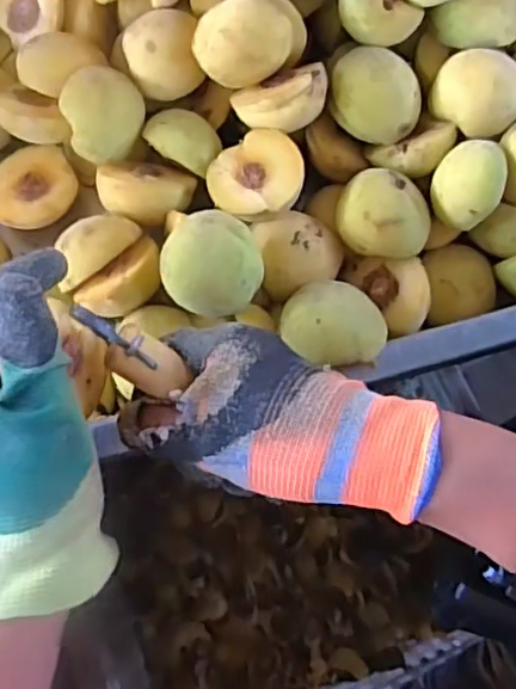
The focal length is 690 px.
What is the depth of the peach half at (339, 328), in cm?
40.4
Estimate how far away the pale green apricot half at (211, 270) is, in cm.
40.9
